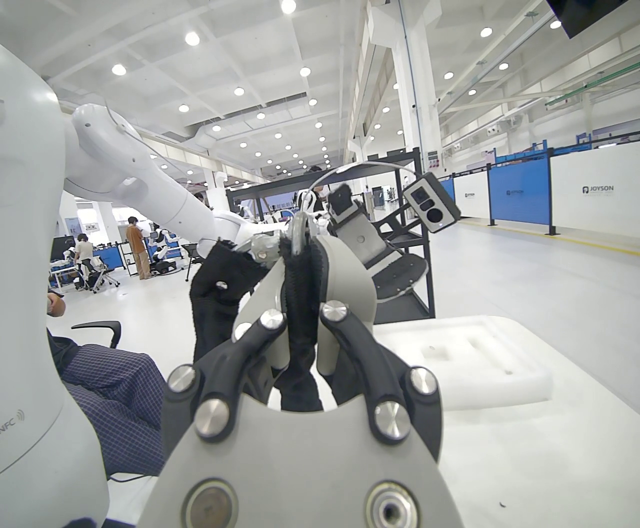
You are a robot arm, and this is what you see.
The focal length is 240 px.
What's the depth to the spot at pixel (x=451, y=344)? Answer in a sentence.
In this image, the depth of the spot at pixel (x=451, y=344) is roughly 46 centimetres.
depth check: the spot at pixel (x=145, y=285) vs the spot at pixel (x=551, y=331), which is farther
Answer in a sentence.
Of the two, the spot at pixel (x=145, y=285) and the spot at pixel (x=551, y=331), the farther is the spot at pixel (x=145, y=285).
Please tell me the depth of the spot at pixel (x=266, y=145) as seen from the camera. Answer in a sentence.
In this image, the depth of the spot at pixel (x=266, y=145) is roughly 686 centimetres.
What distance is the spot at pixel (x=542, y=276) from the camera at? Answer in a sentence.
The spot at pixel (x=542, y=276) lies at roughly 196 centimetres from the camera.
Need depth of the spot at pixel (x=174, y=14) from the camera. Answer in a sentence.
The spot at pixel (x=174, y=14) lies at roughly 342 centimetres from the camera.
